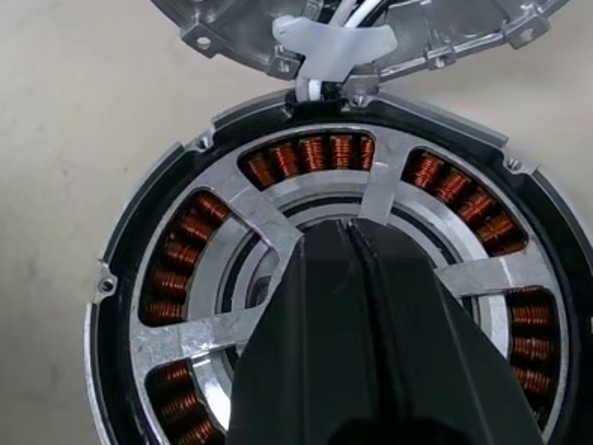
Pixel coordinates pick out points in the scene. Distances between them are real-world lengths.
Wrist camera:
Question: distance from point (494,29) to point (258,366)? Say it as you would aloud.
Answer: Three inches

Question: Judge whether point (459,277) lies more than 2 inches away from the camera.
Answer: Yes

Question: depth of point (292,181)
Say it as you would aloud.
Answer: Five inches

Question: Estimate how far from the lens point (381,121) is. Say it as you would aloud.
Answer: Five inches

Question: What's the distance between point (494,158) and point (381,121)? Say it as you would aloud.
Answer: One inch

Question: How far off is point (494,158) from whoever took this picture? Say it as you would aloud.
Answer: Five inches

